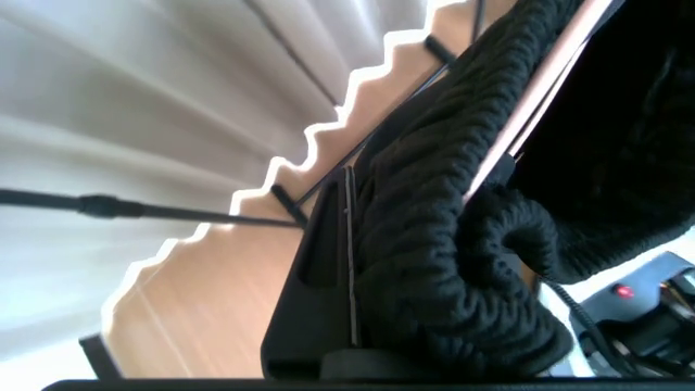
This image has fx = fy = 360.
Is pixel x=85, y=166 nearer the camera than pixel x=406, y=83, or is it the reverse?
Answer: Pixel x=85, y=166
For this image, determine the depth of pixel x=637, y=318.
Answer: 81.1 centimetres
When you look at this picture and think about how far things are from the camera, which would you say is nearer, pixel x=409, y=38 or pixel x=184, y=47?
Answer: Pixel x=184, y=47
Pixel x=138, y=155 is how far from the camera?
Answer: 85.4 centimetres
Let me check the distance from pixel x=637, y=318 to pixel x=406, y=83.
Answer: 95.4 centimetres
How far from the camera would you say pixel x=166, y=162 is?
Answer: 93.5 centimetres
